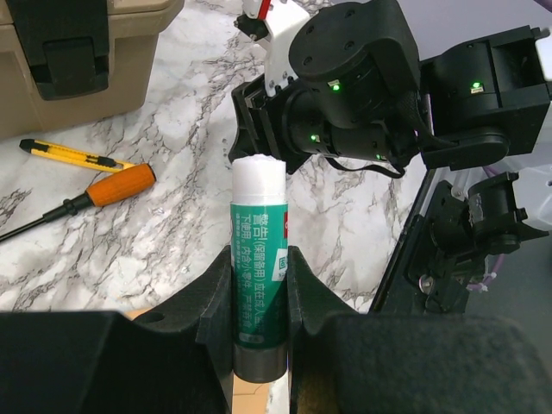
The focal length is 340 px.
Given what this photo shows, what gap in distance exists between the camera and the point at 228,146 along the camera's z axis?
0.42 m

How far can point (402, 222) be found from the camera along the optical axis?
502 mm

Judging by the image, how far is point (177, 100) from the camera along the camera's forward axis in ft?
1.35

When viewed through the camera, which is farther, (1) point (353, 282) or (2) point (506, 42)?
(1) point (353, 282)

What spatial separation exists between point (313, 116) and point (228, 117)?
178 mm

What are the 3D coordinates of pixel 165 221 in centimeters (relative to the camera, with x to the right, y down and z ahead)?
(-12.2, 1.1, 36.1)

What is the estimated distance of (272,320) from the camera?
0.07 m

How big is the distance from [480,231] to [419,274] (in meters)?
0.10

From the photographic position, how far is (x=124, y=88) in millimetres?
324

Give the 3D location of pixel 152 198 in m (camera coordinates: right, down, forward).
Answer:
(-0.136, -0.013, 0.362)

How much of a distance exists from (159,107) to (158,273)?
7.73 inches

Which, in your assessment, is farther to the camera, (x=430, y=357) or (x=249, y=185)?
(x=249, y=185)

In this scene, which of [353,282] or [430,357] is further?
[353,282]

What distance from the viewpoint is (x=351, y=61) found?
0.637ft

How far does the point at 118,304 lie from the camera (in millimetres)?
319

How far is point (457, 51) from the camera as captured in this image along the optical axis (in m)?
0.24

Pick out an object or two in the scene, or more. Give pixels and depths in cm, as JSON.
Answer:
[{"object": "orange-handled screwdriver", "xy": [108, 187], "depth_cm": 32.4}, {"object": "green glue stick", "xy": [256, 215], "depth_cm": 10.6}, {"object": "yellow knife", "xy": [74, 155], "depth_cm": 33.8}]

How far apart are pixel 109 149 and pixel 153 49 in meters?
0.12
